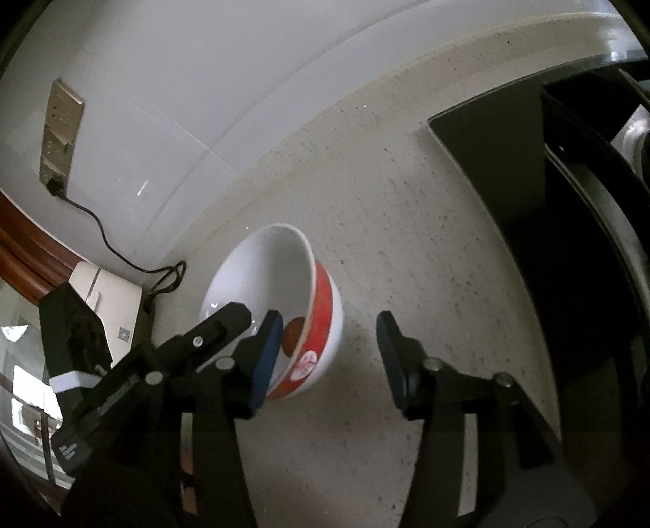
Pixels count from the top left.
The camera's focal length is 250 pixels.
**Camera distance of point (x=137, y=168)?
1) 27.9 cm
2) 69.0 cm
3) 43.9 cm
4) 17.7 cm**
1) 27.9 cm

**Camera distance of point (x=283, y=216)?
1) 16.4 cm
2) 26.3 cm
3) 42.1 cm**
2) 26.3 cm

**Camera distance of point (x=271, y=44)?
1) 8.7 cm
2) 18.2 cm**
2) 18.2 cm

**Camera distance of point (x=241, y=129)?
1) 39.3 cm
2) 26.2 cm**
2) 26.2 cm

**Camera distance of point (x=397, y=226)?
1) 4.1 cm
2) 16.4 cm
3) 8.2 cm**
2) 16.4 cm

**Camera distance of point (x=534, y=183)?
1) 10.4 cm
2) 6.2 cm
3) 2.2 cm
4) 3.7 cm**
1) 10.4 cm

